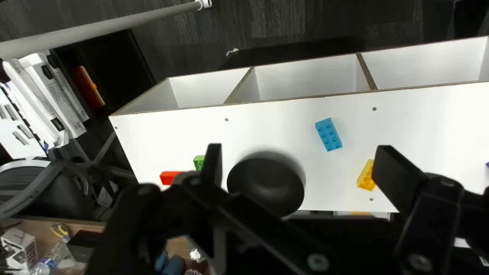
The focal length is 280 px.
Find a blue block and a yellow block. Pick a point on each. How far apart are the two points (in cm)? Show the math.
Blue block: at (325, 126), depth ≈ 54.2 cm
Yellow block: at (365, 183), depth ≈ 58.8 cm
Offset across the image ≈ 15.3 cm
Depth offset = 58.8 − 54.2 = 4.6 cm
Total distance = √(offset across the image² + depth offset²) = √(15.3² + 4.6²) = 16.0 cm
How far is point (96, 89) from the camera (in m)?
1.17
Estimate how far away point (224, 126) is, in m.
0.63
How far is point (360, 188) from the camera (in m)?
0.63
